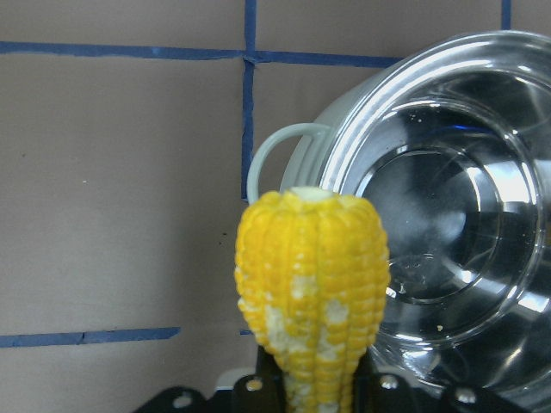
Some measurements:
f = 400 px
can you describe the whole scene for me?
a dark gripper at the bottom edge is holding up a yellow ear of corn with some pale patches. behind it to the right is a shiny metal container with a pale loop handle on its side. the surface underneath is a dull brownish grey with strips of blue tape across it.

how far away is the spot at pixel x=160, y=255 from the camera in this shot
Maybe 13.5 inches.

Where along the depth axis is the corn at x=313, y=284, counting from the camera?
4.8 inches.

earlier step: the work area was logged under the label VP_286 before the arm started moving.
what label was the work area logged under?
VP_286

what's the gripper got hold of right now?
a yellow ear of corn

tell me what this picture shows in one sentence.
a gripper holds a piece of yellow corn next to a shiny metal container on a surface marked with blue tape.

